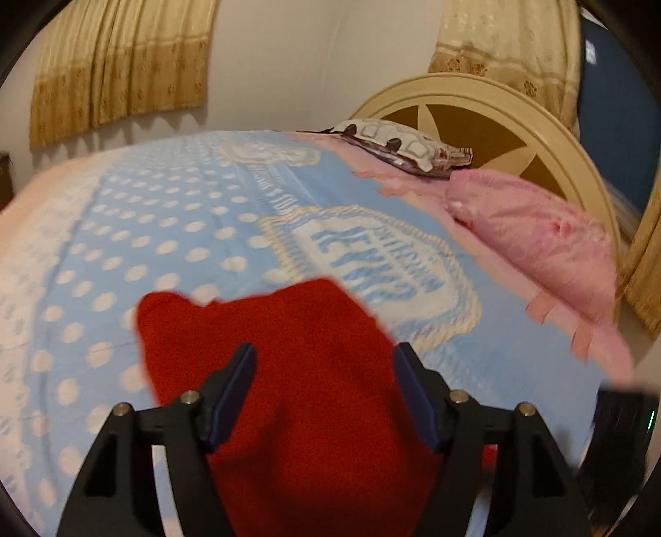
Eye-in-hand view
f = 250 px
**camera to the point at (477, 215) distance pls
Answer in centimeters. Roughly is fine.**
50cm

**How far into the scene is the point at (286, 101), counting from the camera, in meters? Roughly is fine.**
1.63m

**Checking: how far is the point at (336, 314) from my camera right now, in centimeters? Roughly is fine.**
21cm

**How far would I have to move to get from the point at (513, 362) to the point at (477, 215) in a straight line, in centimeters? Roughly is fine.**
39cm

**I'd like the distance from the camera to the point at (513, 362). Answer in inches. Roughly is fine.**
10in

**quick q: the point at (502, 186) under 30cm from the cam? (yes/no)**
No

